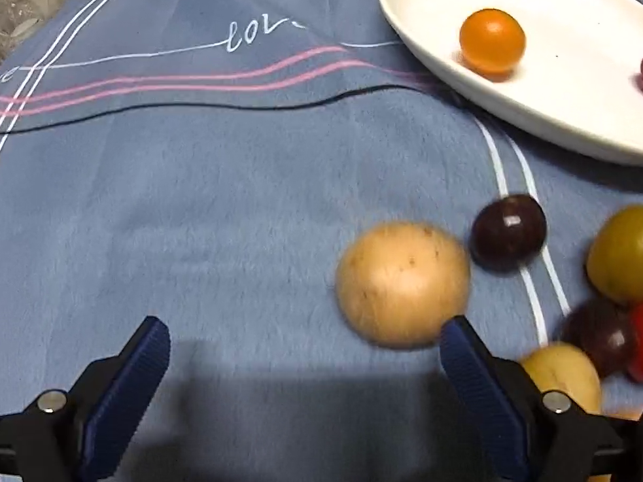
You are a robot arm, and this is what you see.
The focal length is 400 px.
What width must the gripper clear to close on the blurred tan fruit @ (x=401, y=284)?
A: 44 millimetres B: 171 millimetres C: 109 millimetres D: 69 millimetres
Answer:
A
The blurred tan fruit @ (x=401, y=284) — depth?
A: 520 millimetres B: 245 millimetres C: 116 millimetres
Answer:
C
